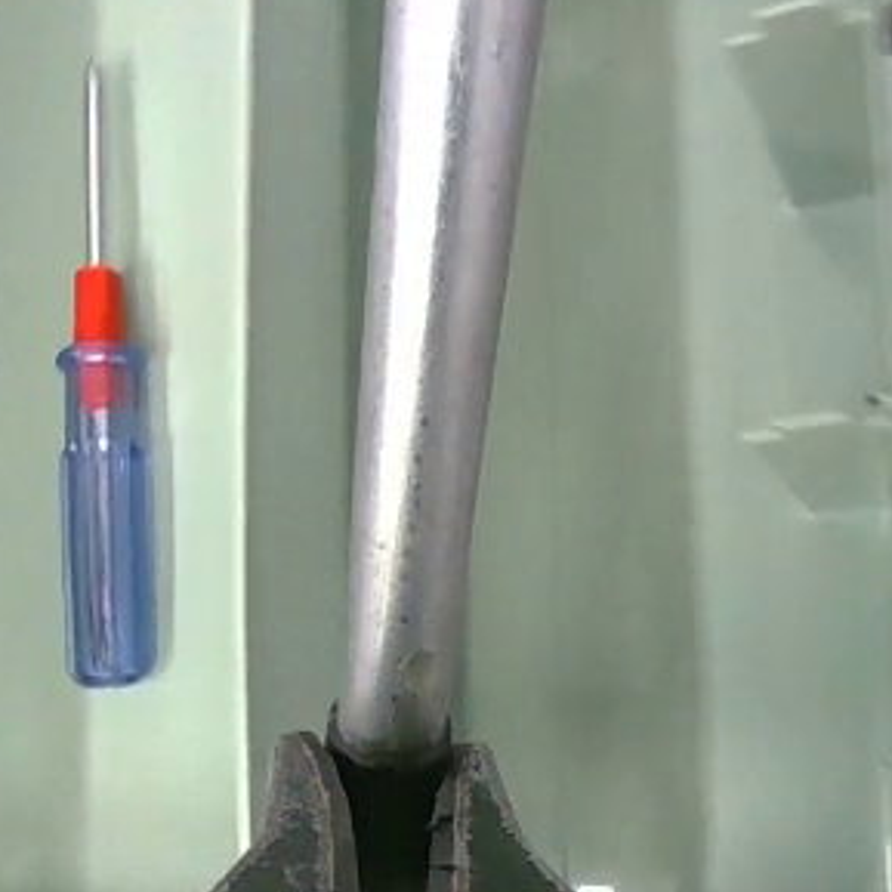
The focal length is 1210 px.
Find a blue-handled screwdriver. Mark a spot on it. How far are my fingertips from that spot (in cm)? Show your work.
Where the fingertips would meet: pixel (400, 771), depth ≈ 14.9 cm
Blue-handled screwdriver: pixel (103, 461), depth ≈ 33.7 cm
Ahead = object depth - fingertip depth = 33.7 - 14.9 = 18.8 cm
Right of the fingertips ≈ -8.6 cm
Down from the fingertips ≈ -6.4 cm
Total distance = sqrt(ahead^2 + right^2 + down^2) = sqrt(18.8^2 + (-8.6)^2 + (-6.4)^2) = 21.6 cm
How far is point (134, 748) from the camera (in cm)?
34.1
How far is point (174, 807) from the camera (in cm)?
33.2
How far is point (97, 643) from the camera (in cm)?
33.2
